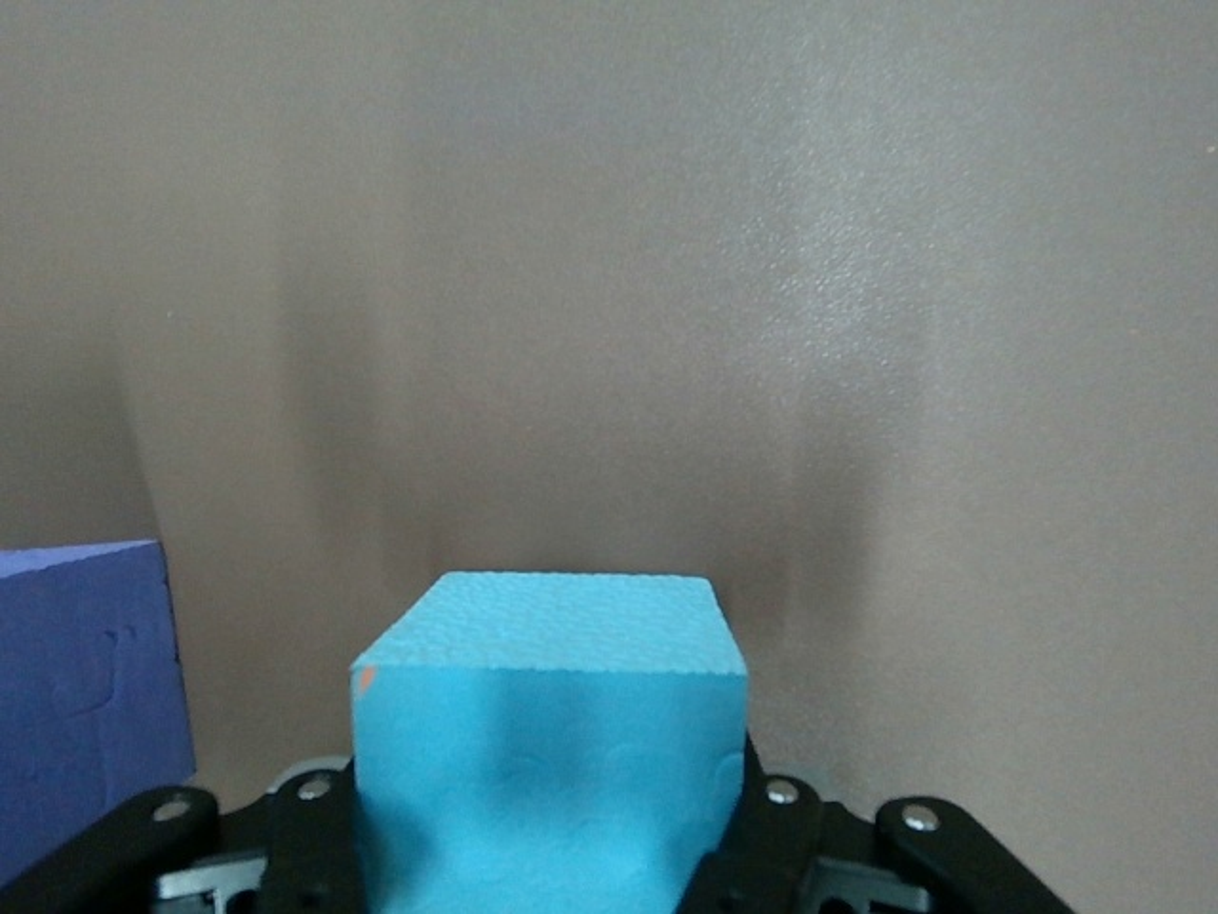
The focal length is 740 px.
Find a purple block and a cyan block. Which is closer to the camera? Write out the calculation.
Purple block: at (96, 728), depth: about 16.2 cm
Cyan block: at (552, 718), depth: about 10.6 cm
Depths: 10.6 < 16.2
Closer to the camera: cyan block
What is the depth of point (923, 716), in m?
0.162
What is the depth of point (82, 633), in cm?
16.2
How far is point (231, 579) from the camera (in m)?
0.184
